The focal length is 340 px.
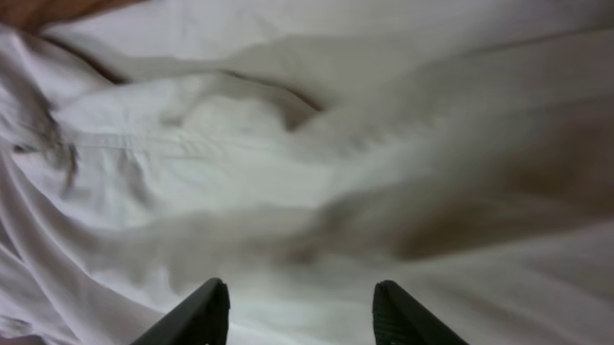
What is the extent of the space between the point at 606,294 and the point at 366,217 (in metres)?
0.09

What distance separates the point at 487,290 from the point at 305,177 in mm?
93

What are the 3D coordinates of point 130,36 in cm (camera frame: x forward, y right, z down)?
(20.4, -10.7, -8.2)

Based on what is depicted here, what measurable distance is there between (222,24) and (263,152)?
0.224 feet

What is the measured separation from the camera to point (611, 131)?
115 mm

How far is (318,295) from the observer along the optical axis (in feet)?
0.58

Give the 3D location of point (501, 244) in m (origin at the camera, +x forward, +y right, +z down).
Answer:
(0.138, 0.077, 0.029)

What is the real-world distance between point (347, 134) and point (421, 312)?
0.09m

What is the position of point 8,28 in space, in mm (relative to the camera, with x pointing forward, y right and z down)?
(251, -224, -109)

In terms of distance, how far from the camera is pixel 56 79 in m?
0.23

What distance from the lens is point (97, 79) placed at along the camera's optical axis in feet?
0.72

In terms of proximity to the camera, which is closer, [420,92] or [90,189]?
[420,92]

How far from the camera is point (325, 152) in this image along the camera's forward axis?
156 mm

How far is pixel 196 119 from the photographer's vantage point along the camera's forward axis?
184mm

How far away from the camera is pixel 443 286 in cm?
15.2

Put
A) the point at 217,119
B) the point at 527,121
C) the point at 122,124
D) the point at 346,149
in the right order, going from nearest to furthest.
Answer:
the point at 527,121 < the point at 346,149 < the point at 217,119 < the point at 122,124

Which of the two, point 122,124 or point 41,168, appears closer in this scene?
point 122,124

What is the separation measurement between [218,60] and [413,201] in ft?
0.40

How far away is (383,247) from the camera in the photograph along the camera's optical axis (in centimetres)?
16.1

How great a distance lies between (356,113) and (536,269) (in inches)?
3.73

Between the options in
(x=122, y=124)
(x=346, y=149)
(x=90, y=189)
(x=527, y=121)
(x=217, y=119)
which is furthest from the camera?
(x=90, y=189)

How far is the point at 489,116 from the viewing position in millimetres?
130

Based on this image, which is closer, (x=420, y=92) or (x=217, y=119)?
(x=420, y=92)
